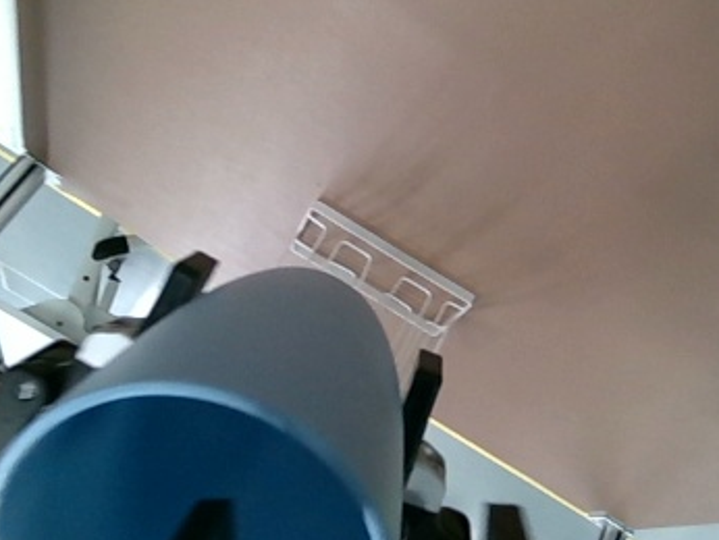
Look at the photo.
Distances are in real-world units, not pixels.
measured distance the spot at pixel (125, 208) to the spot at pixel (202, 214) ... 17.8 cm
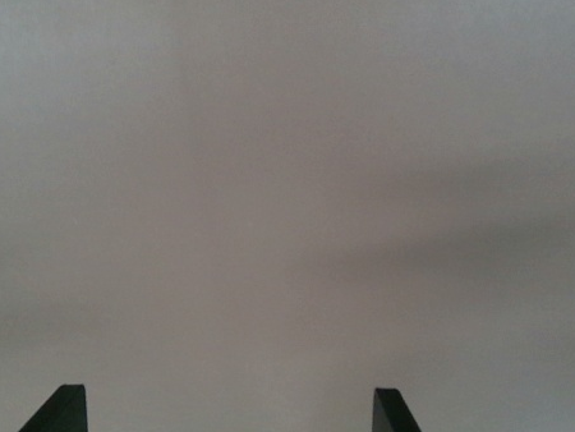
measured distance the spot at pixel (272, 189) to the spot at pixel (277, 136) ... 5.9 cm
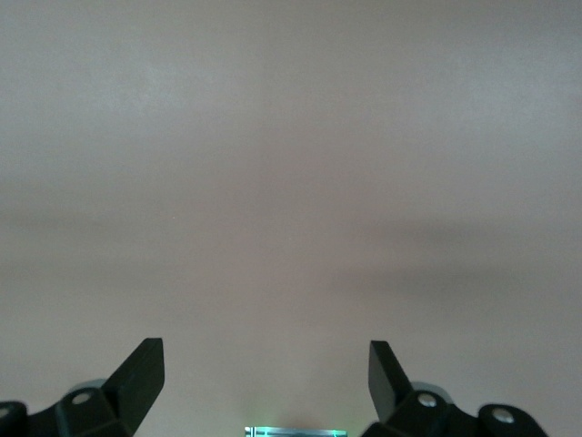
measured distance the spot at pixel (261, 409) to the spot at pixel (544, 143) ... 66.9 cm
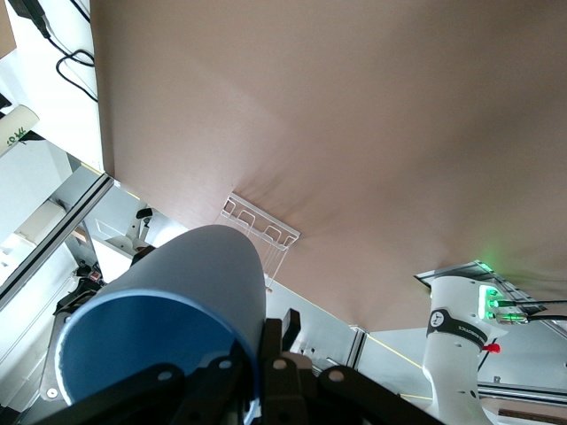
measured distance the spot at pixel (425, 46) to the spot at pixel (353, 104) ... 14.3 cm
